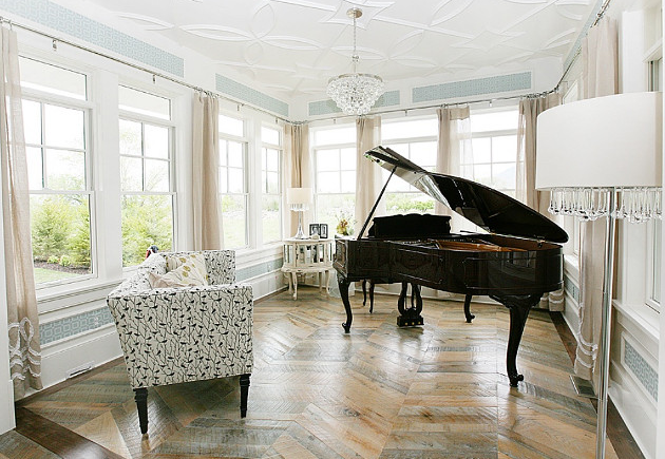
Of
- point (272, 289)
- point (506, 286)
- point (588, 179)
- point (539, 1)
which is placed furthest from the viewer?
point (272, 289)

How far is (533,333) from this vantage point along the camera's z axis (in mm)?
4109

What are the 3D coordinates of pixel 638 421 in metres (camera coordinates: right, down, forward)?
(1.66, 1.05, 2.28)

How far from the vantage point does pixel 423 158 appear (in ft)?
19.3

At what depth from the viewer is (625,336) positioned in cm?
254

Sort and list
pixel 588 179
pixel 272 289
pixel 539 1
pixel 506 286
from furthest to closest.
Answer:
pixel 272 289, pixel 539 1, pixel 506 286, pixel 588 179

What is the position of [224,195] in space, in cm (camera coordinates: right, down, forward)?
(-137, -43, 526)

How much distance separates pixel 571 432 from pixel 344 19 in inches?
142

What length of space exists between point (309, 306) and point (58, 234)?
2.89 metres

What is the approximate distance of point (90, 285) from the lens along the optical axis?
11.2 feet

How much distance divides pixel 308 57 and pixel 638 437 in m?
4.42

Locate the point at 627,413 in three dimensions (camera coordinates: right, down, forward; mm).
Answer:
(1720, 1071, 2438)

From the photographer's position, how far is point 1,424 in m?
2.41

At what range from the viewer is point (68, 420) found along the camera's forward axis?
8.37 ft

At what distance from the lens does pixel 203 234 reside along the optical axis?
4.63 m

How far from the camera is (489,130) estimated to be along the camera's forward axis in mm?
5510

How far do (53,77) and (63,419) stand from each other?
2.51 meters

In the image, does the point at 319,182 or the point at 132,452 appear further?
the point at 319,182

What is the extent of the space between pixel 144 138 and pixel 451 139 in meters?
3.64

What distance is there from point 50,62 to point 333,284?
172 inches

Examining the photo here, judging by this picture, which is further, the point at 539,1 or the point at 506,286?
the point at 539,1

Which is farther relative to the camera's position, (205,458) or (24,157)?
(24,157)

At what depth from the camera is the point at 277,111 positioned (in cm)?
621
